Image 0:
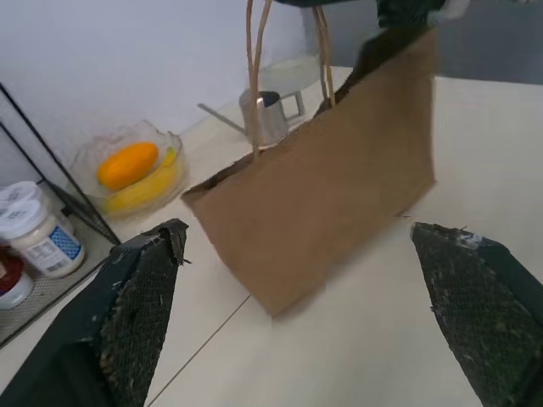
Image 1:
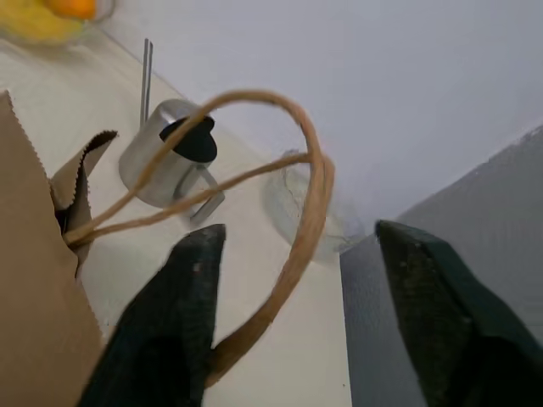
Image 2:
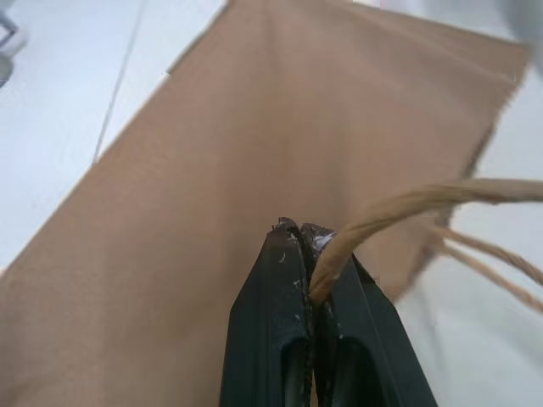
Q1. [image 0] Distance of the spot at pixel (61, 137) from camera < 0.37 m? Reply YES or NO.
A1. NO

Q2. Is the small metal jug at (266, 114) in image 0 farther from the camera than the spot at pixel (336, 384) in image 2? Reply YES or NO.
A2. YES

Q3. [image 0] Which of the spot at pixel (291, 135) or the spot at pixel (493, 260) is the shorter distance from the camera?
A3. The spot at pixel (493, 260)

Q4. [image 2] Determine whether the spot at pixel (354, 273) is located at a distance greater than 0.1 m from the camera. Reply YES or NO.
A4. NO

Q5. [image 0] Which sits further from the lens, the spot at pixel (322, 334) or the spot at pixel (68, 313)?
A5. The spot at pixel (322, 334)

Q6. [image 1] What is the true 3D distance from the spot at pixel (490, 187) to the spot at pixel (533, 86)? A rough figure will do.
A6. About 0.18 m

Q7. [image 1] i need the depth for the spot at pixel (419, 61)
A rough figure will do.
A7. About 0.51 m

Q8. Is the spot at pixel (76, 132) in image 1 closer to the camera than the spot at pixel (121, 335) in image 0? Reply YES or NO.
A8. NO

